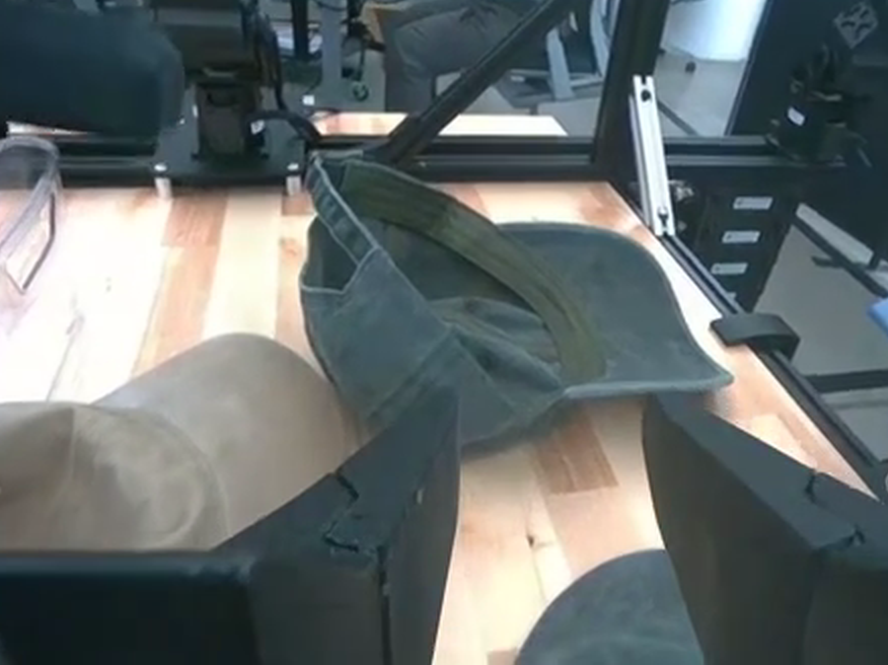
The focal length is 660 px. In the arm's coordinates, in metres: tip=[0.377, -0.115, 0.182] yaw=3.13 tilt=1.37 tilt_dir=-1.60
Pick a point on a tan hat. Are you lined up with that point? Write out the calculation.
Tan hat: pixel (149, 471)
Going straight down, the gripper lands: below the image
Gap right in the image: about -0.145 m
Gap up in the image: about 0.107 m
Image right, in the arm's axes = (cos(yaw), sin(yaw)) = (cos(3.13), sin(3.13)) = (-1.000, 0.012)
Image up, in the arm's axes = (-sin(yaw), cos(yaw)) = (-0.012, -1.000)
Move = gap right * image right + gap up * image up = -0.145 * (-1.000, 0.012) + 0.107 * (-0.012, -1.000) = (0.144, -0.109) m
New position = tip + move = (0.377, -0.115) + (0.144, -0.109) = (0.521, -0.224) m
Distance to move = sqrt(0.144^2 + (-0.109)^2) = 0.181 m
Lined up (within 0.02 m)? 0.181 >= 0.02, so no
